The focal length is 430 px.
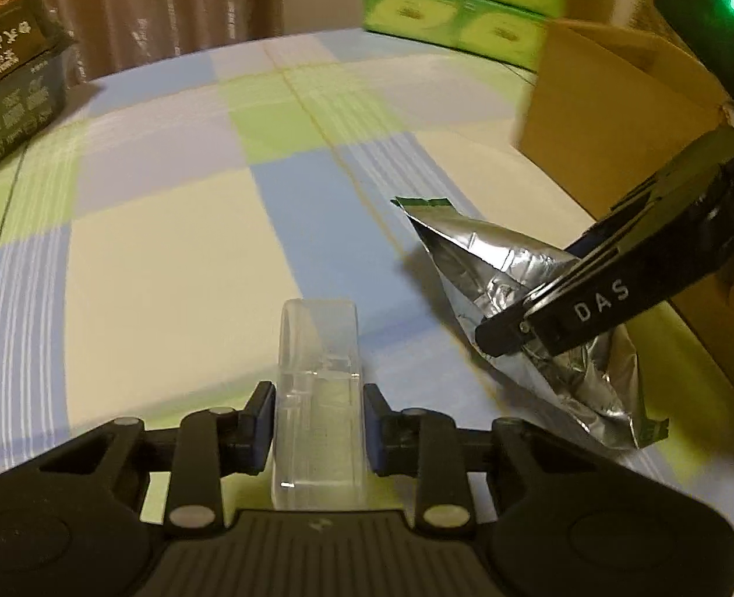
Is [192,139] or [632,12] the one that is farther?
[632,12]

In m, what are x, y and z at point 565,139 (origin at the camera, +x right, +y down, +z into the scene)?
(0.163, -0.125, 0.309)

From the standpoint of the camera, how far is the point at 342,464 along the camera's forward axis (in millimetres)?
121

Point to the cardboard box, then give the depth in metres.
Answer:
(613, 106), 0.253 metres

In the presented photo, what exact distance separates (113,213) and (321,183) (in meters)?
0.155

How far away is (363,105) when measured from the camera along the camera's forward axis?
38.3 centimetres

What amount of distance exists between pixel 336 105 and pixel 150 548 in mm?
395

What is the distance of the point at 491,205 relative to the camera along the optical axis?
0.310m

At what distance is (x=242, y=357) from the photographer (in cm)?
21.6

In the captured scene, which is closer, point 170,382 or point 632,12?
point 170,382

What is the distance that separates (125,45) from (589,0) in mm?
1268

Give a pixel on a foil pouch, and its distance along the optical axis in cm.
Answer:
(497, 277), 18.5 cm

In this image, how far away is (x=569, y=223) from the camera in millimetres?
308

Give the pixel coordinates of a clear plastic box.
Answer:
[317,380]

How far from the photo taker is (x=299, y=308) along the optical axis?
0.470 feet

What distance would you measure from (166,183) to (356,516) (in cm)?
30.1

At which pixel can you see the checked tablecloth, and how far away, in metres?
(154, 241), 0.258 metres

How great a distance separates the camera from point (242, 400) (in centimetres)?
20.3

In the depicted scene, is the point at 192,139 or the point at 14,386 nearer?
the point at 14,386

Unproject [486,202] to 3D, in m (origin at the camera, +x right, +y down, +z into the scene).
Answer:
(0.090, -0.071, 0.312)

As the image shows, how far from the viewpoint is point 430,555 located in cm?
5.4
